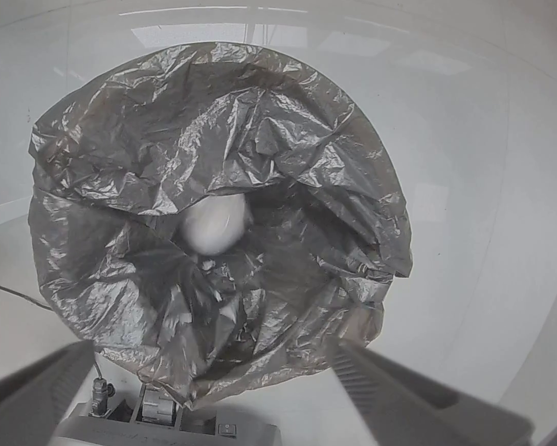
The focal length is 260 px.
Ranking the spot at x=21, y=304 and the spot at x=243, y=113 by distance from the camera, which comes out farther?

spot at x=21, y=304

Tell me the distance from the viewpoint to the spot at x=190, y=305. In m, please.

0.172

Quick one: depth of the spot at x=309, y=380, in m?

0.530

